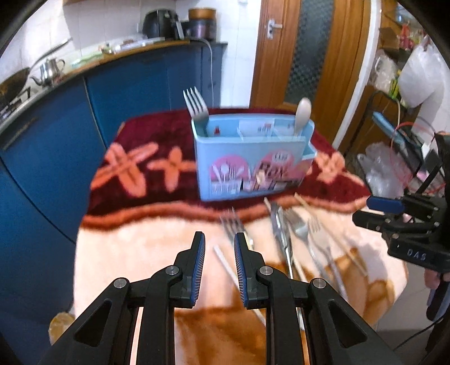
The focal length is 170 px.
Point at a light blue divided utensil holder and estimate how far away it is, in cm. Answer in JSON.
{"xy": [236, 166], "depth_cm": 22.0}
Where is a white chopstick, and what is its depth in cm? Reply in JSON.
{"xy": [219, 254], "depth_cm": 21.0}
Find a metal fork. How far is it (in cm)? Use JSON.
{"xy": [197, 108], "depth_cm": 20.8}
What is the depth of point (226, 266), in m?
0.20
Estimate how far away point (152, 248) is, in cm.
20.6
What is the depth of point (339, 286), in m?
0.17
